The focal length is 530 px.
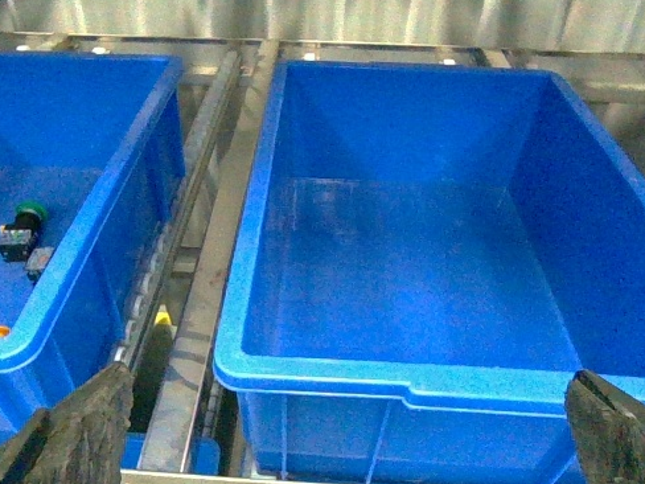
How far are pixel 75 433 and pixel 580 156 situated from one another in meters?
0.606

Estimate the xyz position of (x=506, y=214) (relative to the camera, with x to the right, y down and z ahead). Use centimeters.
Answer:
(25.3, -3.7, 74.1)

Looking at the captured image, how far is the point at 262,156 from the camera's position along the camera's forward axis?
53.0 cm

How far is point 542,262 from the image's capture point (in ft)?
2.128

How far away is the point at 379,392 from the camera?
31.1 cm

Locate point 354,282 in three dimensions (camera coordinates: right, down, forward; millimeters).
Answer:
(37, 48, 622)

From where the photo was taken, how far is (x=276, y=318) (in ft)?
1.862

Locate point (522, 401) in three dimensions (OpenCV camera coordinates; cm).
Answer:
(11.4, 9.1, 30.3)

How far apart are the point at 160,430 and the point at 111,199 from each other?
20.0 centimetres

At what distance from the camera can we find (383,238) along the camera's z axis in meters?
0.687

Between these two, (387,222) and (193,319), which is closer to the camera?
(193,319)

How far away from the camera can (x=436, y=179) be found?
0.787m

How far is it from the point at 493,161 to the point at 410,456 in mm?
500

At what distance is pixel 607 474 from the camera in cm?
9.0

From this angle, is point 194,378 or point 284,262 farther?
point 284,262

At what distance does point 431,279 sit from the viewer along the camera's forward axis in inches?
24.76

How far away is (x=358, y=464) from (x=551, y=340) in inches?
10.73

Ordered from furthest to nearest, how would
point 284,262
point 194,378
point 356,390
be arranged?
point 284,262 > point 194,378 > point 356,390

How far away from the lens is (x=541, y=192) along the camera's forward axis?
0.667m

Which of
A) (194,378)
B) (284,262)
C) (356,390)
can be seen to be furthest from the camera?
(284,262)

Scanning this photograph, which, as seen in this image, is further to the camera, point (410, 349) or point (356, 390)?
point (410, 349)

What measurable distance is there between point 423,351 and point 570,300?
0.169 m

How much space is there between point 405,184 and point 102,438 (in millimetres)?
743
